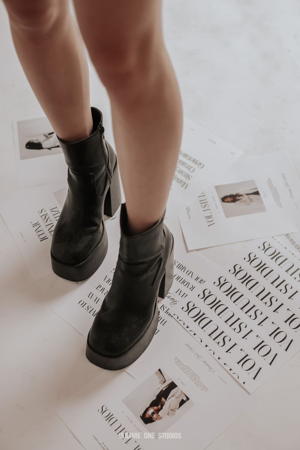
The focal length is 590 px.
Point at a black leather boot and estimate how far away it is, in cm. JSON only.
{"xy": [86, 204], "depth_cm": 88.7}
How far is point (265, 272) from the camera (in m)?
0.932
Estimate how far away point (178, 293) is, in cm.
91.4
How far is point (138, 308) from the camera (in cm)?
82.1
